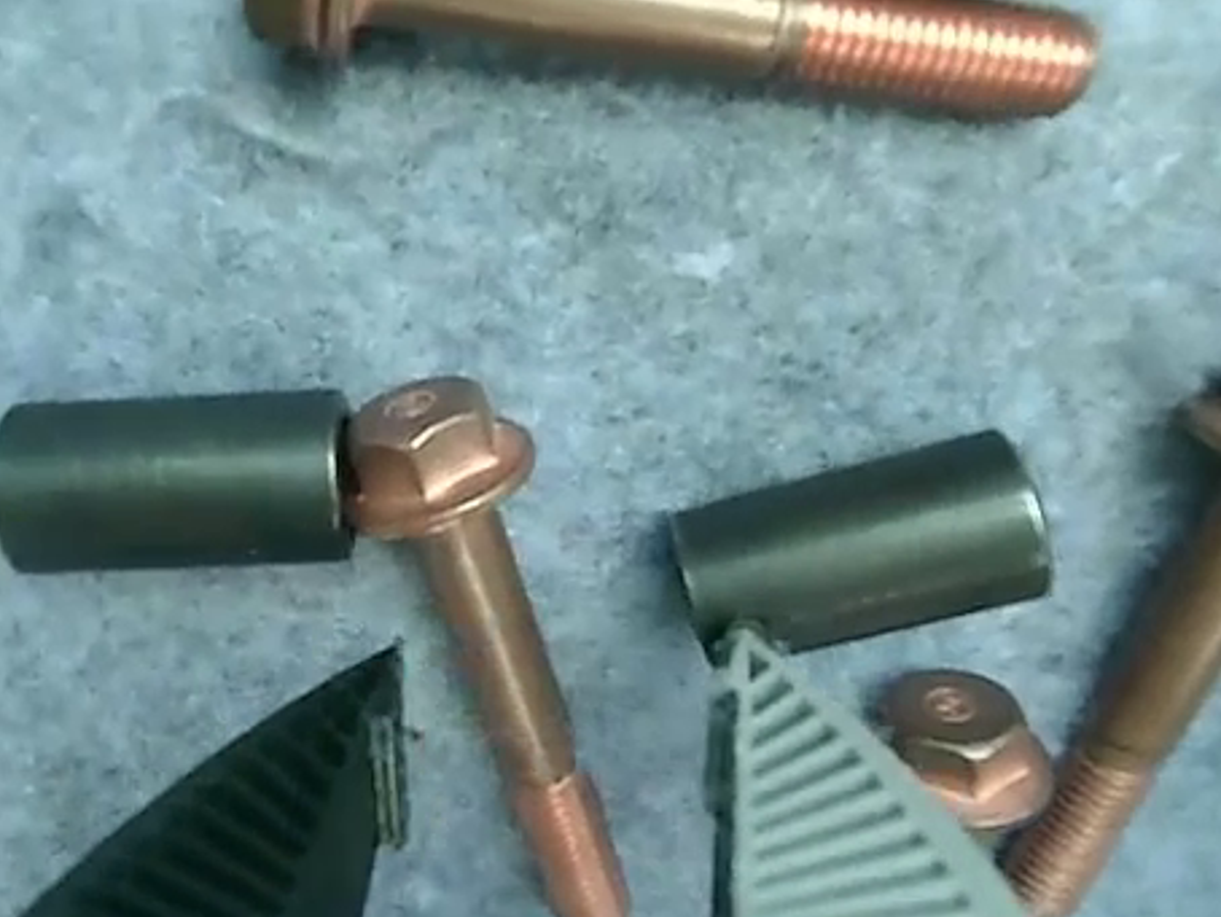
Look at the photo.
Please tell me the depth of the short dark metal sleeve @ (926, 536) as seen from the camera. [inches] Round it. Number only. 5
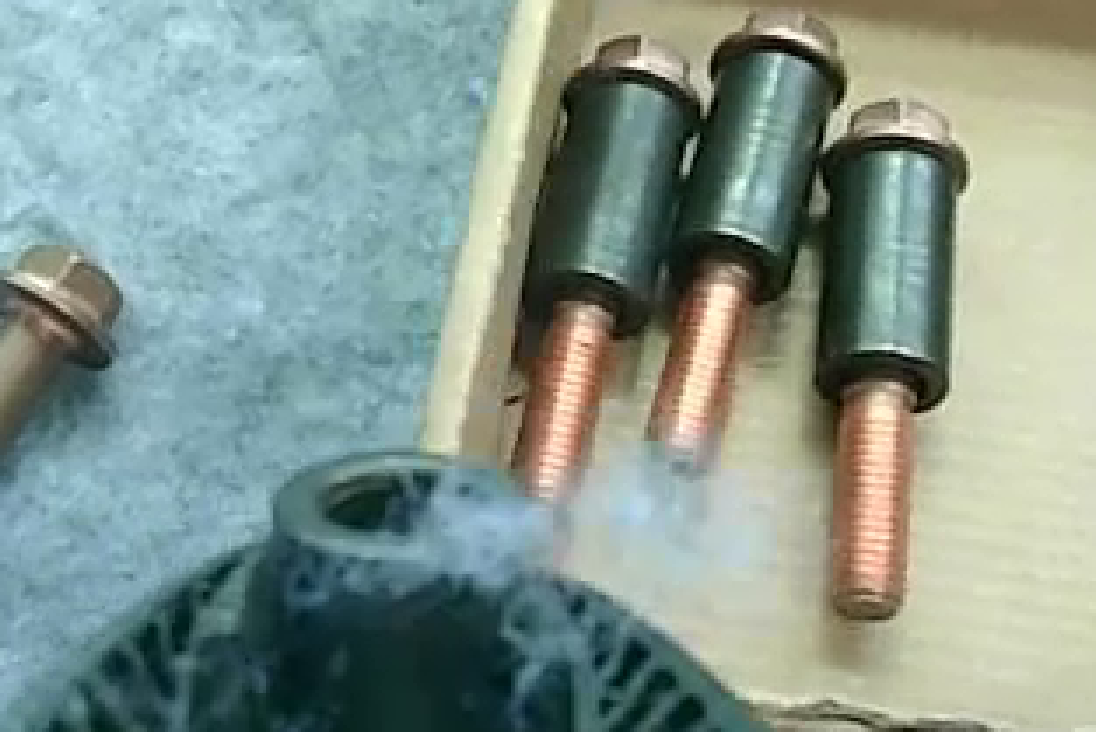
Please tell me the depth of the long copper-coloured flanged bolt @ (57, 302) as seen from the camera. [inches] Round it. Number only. 8
